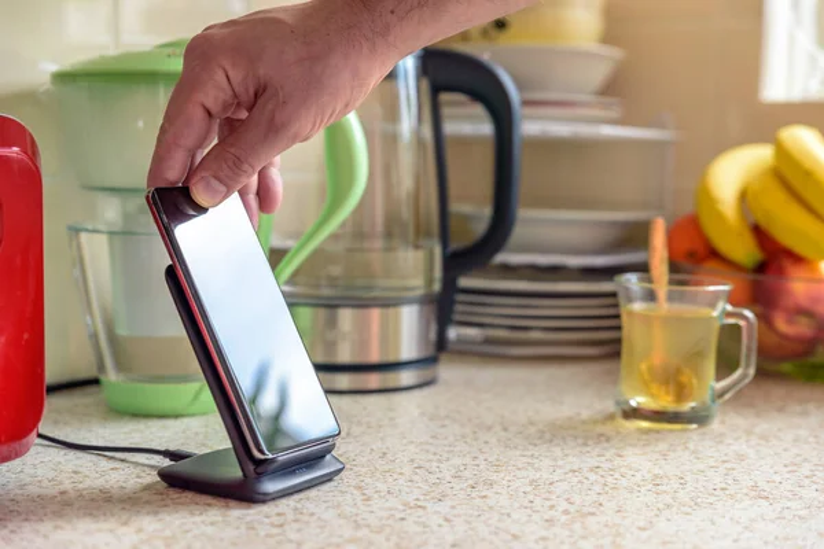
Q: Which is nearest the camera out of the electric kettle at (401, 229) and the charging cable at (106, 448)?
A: charging cable
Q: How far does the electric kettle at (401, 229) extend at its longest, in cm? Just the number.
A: 23.7
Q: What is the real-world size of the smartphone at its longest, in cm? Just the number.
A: 14.7
